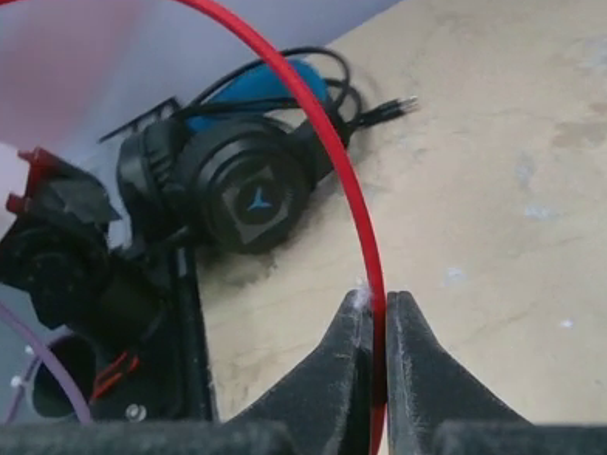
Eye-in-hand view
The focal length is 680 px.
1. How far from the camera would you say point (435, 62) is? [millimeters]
Roughly 575 mm.
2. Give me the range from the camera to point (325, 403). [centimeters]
Roughly 8.4 cm.
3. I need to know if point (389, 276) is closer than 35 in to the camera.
Yes.
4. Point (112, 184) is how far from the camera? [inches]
Roughly 27.6 in.
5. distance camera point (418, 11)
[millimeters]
Roughly 638 mm.
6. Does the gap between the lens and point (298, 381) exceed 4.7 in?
No.
